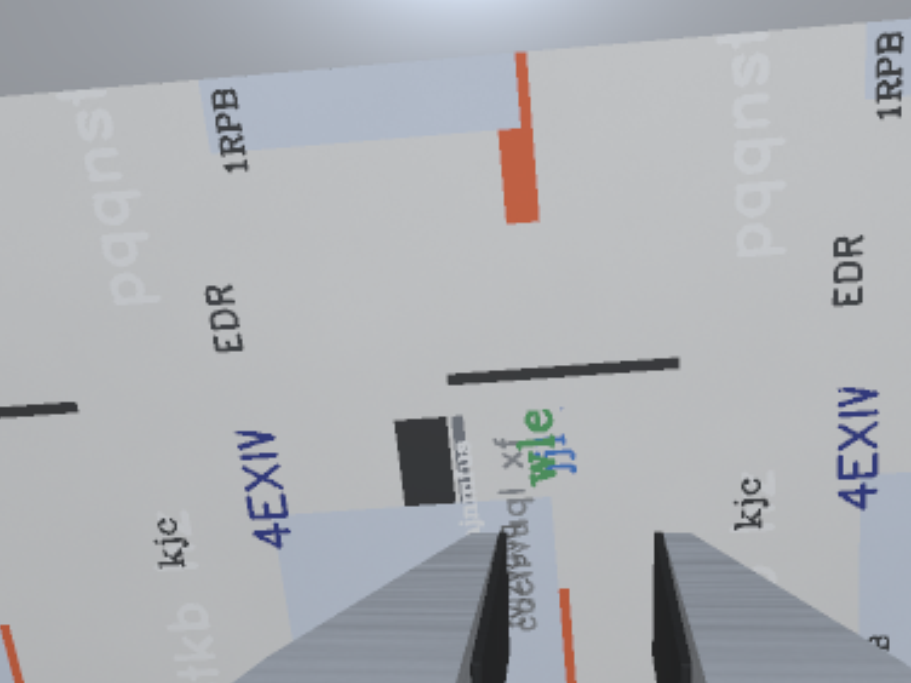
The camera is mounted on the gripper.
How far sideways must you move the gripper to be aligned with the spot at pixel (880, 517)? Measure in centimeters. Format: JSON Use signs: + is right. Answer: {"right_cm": 5.6}
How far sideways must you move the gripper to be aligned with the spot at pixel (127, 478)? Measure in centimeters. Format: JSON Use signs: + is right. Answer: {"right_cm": -8.4}
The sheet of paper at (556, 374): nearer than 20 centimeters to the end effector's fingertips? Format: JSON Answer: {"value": true}
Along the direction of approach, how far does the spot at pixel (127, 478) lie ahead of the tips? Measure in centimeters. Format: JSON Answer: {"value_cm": 6.4}
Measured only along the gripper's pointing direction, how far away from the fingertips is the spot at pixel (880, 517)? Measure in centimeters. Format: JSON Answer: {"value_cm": 6.7}
